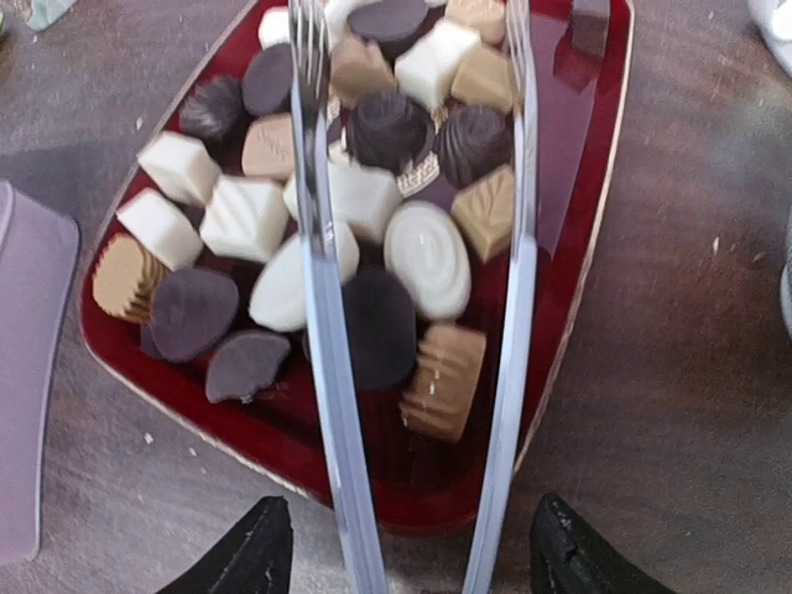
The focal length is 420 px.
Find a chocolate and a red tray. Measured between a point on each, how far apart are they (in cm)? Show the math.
Chocolate: pixel (426, 254), depth: about 12.1 cm
Red tray: pixel (582, 246), depth: about 11.6 cm
Difference in the image plane: about 4.6 cm
Depth difference = 12.1 - 11.6 = 0.5 cm
Total distance = sqrt(difference in the image plane^2 + depth difference^2) = sqrt(4.6^2 + 0.5^2) = 4.6 cm
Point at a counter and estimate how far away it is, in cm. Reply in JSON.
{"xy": [693, 371], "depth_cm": 12.0}
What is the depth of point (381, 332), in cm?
11.3
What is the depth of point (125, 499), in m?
0.13
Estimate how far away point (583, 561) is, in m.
0.06
